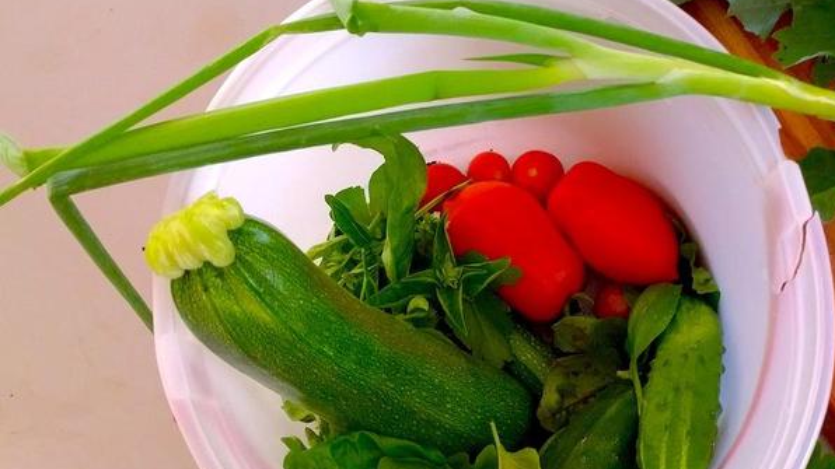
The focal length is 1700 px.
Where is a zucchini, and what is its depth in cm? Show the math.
Pixel: (325, 336)
Edge pixels: (152, 237), (516, 444)
Size in pixels = √((516 − 152)² + (444 − 237)²) = 419 px
Actual size ≈ 16.2 cm
Depth = focal length × actual size ÷ size in pixels = 1700 × 16.2 ÷ 419 = 65.7 cm
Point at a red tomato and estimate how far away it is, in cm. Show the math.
Pixel: (517, 242)
Edge pixels: (464, 188), (566, 300)
Size in pixels = √((566 − 464)² + (300 − 188)²) = 151 px
Actual size ≈ 6.6 cm
Depth = focal length × actual size ÷ size in pixels = 1700 × 6.6 ÷ 151 = 74.3 cm
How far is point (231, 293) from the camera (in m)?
0.639
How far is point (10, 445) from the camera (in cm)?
82.2
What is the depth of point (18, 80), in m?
0.843
